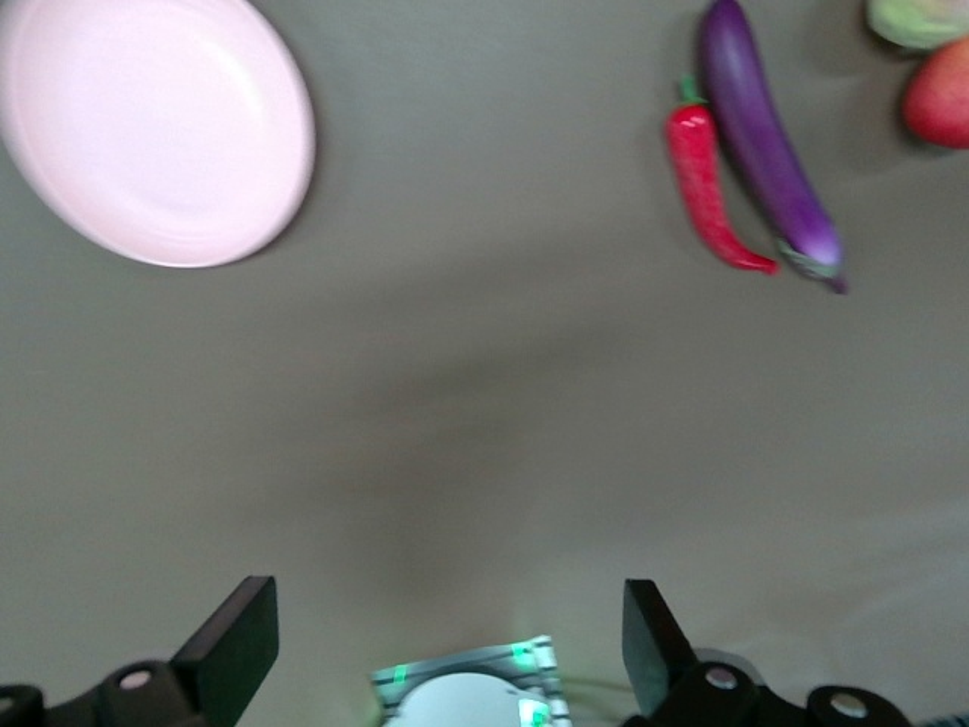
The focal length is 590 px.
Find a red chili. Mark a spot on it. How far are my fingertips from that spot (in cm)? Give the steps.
Where the fingertips would meet: at (452, 592), depth ≈ 16.4 cm
Red chili: at (691, 129), depth ≈ 42.1 cm
Ahead = object depth - fingertip depth = 42.1 - 16.4 = 25.7 cm
Right of the fingertips ≈ 15.6 cm
Down from the fingertips ≈ -23.6 cm
Total distance = √(ahead² + right² + down²) = √(25.7² + 15.6² + (-23.6)²) = 38.2 cm
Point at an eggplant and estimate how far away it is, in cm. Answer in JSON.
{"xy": [735, 84], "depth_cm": 40.4}
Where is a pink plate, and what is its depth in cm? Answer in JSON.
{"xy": [156, 117], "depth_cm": 40.7}
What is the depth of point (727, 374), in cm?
52.5
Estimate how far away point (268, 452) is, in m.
0.521
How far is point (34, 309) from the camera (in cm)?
46.0
